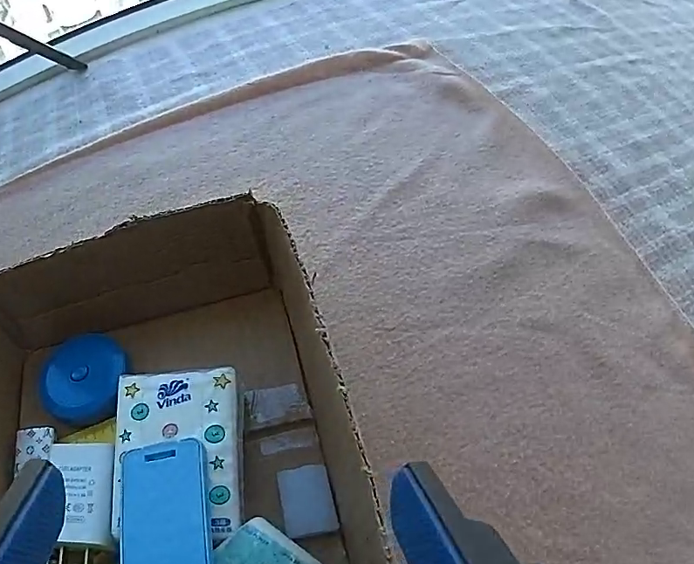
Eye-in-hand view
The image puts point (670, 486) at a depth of 0.214 m.
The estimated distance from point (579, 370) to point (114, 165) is 0.340 m.
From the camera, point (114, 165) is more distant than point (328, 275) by 0.075 m.
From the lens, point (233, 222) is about 0.251 m away.
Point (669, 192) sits 0.330 m from the camera.
